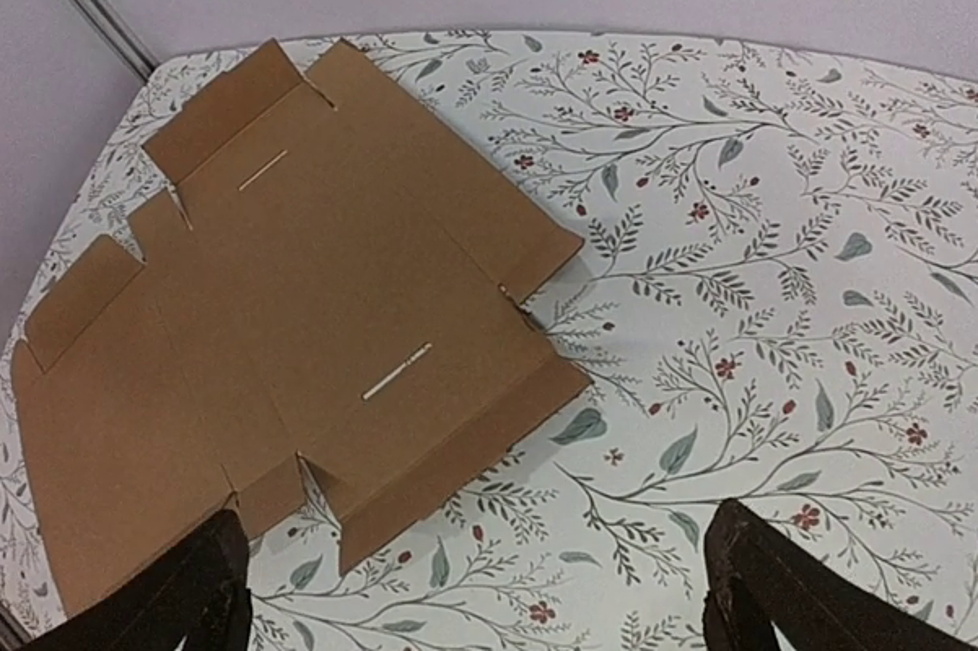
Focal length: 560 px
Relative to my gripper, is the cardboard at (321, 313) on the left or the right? Left
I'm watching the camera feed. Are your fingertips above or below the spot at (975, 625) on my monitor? Above
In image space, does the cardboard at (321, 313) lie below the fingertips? No
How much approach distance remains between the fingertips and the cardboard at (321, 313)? Approximately 0.288 m
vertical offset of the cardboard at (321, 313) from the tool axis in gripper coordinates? Down 0.120 m
